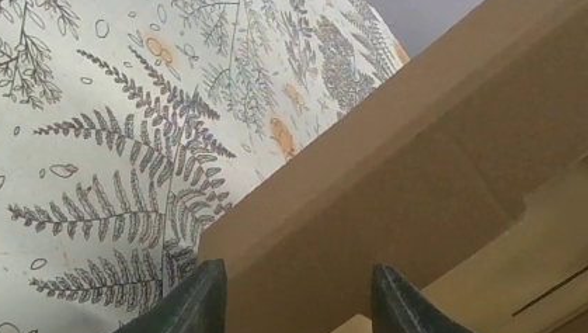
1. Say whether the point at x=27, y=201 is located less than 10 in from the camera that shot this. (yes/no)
Yes
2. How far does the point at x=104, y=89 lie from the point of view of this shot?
208 mm
